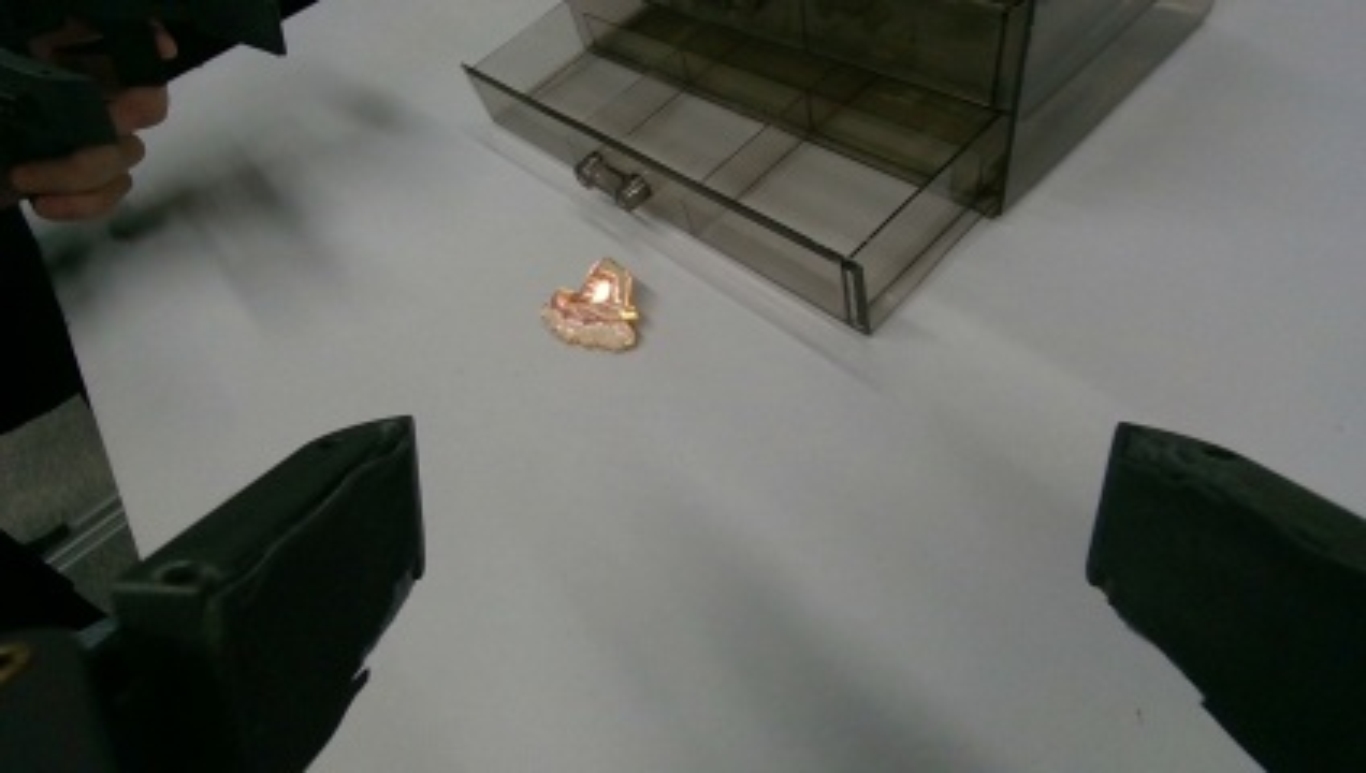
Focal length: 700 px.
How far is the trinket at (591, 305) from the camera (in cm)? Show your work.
Actual span ≈ 2.8 cm
Edge pixels: (591, 268), (591, 346)
Span in the image = 346 - 268 = 78 px
Depth = focal length × actual span / span in the image = 700 × 2.8 / 78 = 25.1 cm
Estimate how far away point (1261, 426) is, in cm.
16.9
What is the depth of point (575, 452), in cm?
21.6
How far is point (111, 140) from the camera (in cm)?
23.7
